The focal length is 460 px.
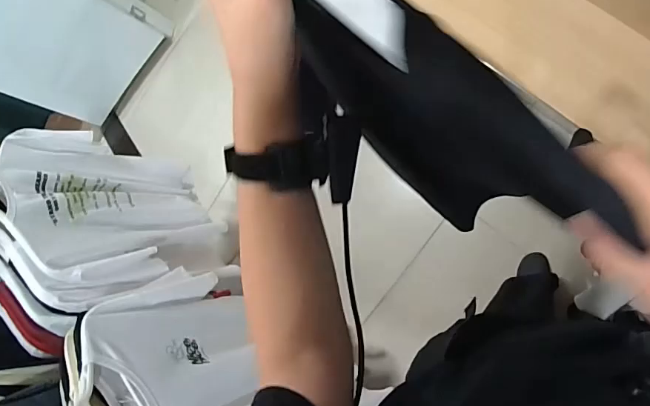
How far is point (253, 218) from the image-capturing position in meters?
0.337

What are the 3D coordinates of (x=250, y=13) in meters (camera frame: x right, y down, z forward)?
(-0.055, -0.119, 0.278)

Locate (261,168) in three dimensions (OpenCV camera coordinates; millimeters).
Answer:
(-47, -24, 332)

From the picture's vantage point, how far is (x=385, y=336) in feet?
5.107

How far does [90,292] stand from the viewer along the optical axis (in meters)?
0.838

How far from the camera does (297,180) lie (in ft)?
1.145

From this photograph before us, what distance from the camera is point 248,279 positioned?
349 millimetres

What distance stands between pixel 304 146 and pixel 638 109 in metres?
1.251

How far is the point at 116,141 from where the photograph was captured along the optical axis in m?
2.376

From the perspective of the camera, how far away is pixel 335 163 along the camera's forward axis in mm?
365

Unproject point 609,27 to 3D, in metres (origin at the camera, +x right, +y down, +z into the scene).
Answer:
(0.849, -0.553, 1.128)

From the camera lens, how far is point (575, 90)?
3.773ft

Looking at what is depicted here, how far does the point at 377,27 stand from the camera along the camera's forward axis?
0.655ft
